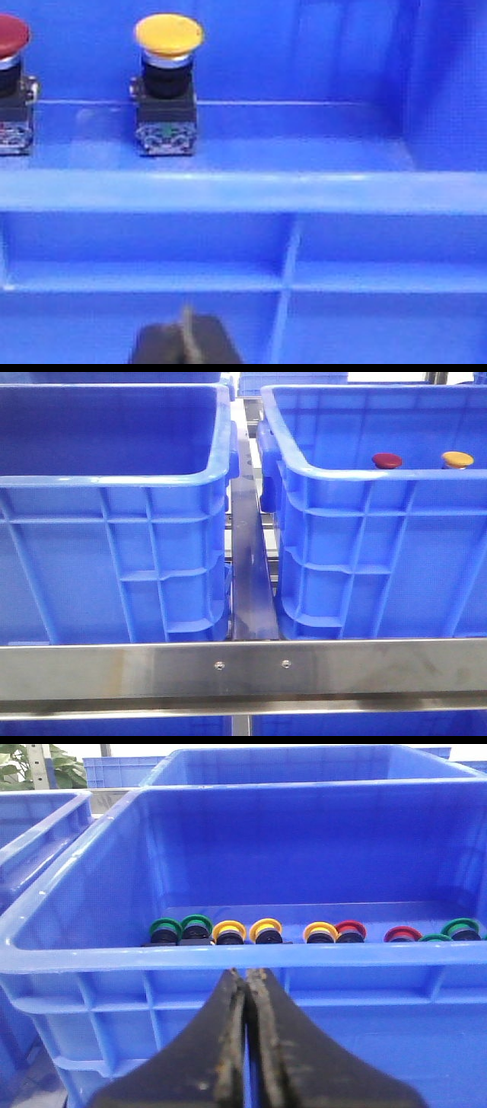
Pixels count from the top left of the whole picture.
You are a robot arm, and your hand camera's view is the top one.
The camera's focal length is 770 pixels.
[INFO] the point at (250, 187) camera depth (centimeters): 16.4
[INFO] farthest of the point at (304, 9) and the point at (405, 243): point at (304, 9)
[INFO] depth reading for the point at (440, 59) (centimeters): 40.9
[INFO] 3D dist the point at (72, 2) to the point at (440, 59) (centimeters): 20.0
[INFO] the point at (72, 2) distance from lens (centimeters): 42.6
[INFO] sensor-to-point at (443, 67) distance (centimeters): 40.4
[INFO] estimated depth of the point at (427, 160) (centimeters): 42.2
